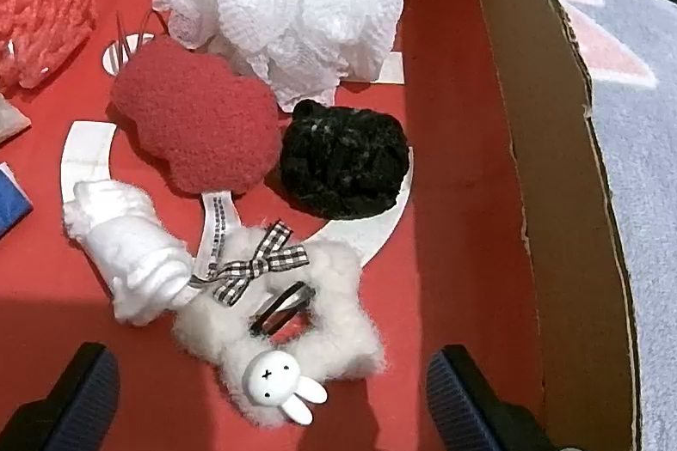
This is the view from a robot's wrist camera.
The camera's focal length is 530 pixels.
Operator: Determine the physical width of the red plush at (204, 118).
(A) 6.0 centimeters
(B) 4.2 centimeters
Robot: B
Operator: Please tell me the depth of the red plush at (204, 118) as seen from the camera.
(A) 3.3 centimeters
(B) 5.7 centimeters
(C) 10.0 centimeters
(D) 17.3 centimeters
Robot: D
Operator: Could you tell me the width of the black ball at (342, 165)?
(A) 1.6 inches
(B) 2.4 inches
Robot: A
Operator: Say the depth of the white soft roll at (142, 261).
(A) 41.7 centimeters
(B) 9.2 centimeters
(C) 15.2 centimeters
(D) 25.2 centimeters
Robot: C
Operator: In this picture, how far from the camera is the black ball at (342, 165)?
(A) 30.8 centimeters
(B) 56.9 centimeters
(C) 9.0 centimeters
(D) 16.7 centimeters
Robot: D
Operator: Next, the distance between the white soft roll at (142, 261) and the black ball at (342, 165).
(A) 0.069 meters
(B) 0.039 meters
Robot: A
